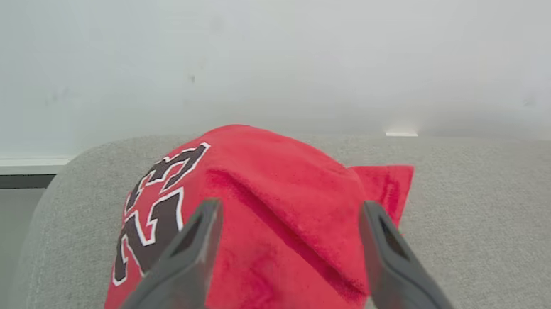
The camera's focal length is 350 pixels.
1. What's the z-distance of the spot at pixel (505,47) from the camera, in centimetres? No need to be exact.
Maybe 54 cm.
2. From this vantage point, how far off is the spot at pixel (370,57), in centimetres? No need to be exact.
Approximately 54 cm.
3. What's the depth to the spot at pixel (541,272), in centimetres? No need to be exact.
27 cm from the camera.
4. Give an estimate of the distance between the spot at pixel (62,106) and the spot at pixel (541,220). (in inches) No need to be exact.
Close to 25 in.
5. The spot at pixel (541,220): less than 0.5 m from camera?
yes
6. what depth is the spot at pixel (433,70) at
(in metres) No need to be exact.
0.56 m.
